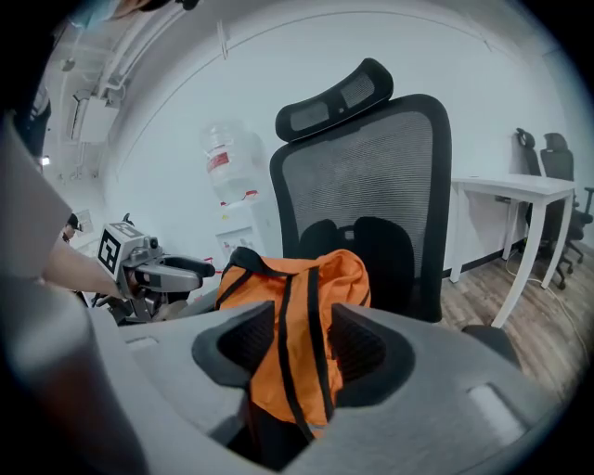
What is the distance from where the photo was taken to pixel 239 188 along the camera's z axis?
691 mm

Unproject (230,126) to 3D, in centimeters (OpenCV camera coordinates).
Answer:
(-36.0, -56.8, 59.1)

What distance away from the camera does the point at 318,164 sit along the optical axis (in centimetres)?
38.3

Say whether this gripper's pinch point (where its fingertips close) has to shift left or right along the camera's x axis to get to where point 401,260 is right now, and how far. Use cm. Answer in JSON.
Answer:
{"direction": "right", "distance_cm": 22.9}

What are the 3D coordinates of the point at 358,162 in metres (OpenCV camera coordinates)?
(0.145, -0.174, 0.305)

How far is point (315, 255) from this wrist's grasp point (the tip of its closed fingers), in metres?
0.311

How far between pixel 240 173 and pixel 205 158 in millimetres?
227

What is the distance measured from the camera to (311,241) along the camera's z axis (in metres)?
0.418

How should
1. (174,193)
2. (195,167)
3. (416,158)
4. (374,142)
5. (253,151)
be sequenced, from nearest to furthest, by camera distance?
(416,158) < (374,142) < (253,151) < (195,167) < (174,193)

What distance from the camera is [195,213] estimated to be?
103.5cm

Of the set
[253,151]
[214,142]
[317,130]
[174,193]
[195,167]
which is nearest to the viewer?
[317,130]

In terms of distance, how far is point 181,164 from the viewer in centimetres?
91.5

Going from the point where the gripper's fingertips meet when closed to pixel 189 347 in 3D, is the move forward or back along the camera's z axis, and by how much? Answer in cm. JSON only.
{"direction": "back", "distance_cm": 7.2}

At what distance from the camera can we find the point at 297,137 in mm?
396

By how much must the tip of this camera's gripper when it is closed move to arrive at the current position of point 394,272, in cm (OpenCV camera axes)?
(22.2, 3.2, 16.7)

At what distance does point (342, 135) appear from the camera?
0.322 m

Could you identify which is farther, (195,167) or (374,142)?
(195,167)

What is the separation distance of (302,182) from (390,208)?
0.893 ft

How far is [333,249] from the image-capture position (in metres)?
0.371

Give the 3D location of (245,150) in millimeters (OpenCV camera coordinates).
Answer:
(-293, -458, 678)

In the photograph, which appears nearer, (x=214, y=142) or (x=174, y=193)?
(x=214, y=142)

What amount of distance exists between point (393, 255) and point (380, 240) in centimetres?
4.4

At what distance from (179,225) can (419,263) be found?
167.8cm

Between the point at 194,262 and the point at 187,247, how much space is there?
1.350 m

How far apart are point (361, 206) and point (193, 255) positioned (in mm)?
1519

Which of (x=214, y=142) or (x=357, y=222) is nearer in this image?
(x=357, y=222)

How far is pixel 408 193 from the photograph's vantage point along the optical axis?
243 millimetres
